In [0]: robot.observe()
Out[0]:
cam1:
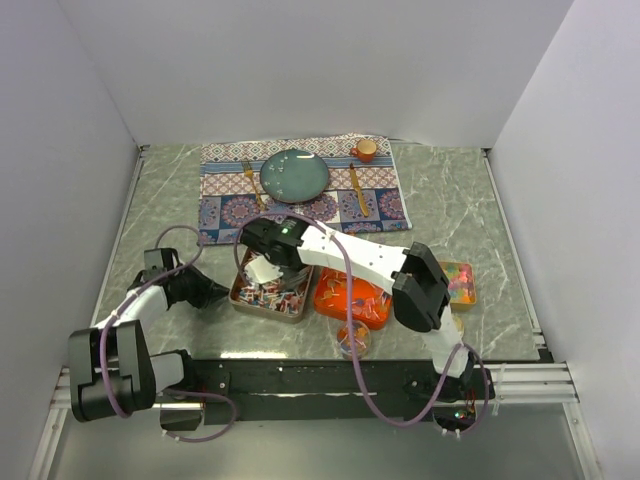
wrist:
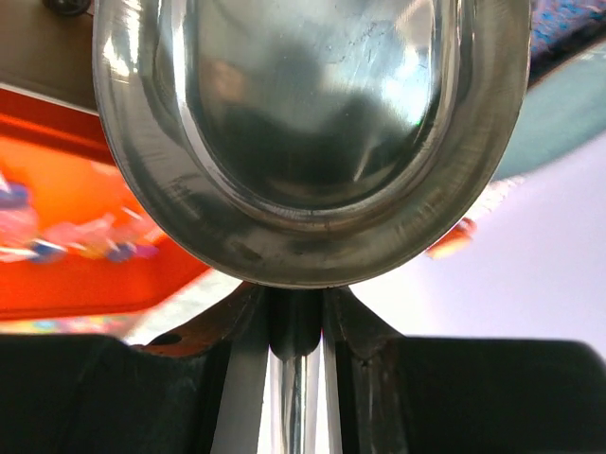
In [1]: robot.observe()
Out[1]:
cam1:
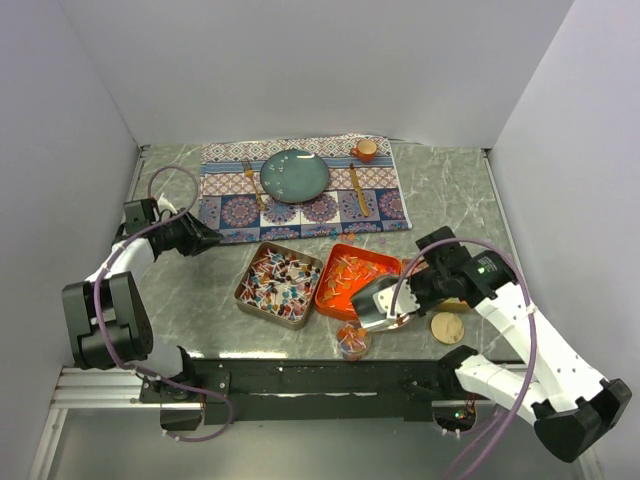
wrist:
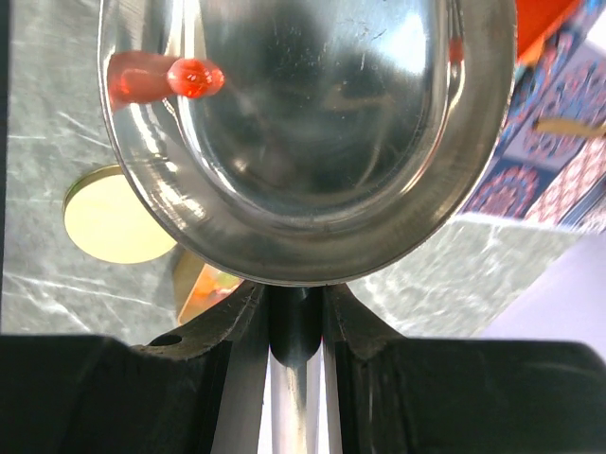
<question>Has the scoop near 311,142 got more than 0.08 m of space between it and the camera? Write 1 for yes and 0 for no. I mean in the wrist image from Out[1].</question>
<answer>1</answer>
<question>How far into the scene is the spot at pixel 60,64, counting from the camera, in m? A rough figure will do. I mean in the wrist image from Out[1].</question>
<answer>From the lens, the spot at pixel 60,64 is about 0.21 m away.</answer>
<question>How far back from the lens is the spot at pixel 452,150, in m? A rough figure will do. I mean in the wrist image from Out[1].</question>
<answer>The spot at pixel 452,150 lies at roughly 0.12 m from the camera.</answer>
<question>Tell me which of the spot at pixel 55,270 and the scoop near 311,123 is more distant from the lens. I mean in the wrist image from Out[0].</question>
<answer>Of the spot at pixel 55,270 and the scoop near 311,123, the one sitting further away is the spot at pixel 55,270.</answer>
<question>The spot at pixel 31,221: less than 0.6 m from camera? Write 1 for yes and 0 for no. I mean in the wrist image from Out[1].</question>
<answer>1</answer>
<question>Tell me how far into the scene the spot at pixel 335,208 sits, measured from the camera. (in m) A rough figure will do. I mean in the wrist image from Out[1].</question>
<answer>From the lens, the spot at pixel 335,208 is about 0.12 m away.</answer>
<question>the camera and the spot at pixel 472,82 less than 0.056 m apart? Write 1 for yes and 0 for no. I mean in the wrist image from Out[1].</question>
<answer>0</answer>
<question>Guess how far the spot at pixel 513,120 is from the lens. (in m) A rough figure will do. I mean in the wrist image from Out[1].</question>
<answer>The spot at pixel 513,120 appears at a camera distance of 0.34 m.</answer>
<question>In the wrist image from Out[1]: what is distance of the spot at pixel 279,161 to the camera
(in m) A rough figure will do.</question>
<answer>The spot at pixel 279,161 has a depth from the camera of 0.13 m.</answer>
